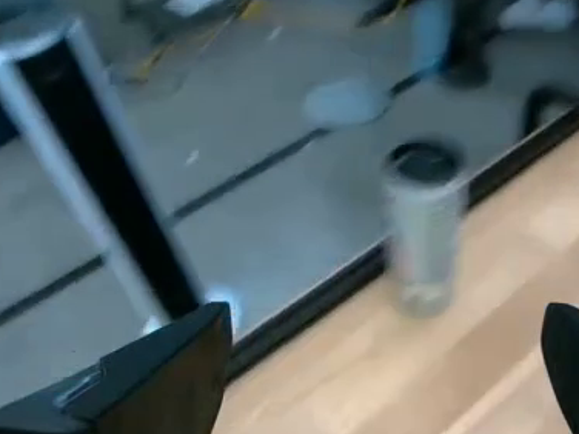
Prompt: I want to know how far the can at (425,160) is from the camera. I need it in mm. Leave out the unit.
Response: 359

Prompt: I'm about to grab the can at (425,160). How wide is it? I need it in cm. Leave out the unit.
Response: 5.3

